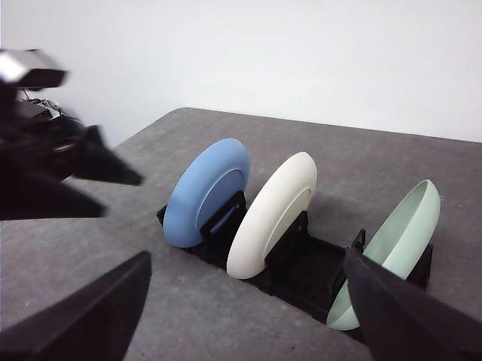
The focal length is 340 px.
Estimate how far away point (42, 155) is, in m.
0.299
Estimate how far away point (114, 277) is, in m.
0.102
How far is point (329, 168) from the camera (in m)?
0.707
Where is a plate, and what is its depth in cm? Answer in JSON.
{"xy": [285, 195], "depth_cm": 41.3}
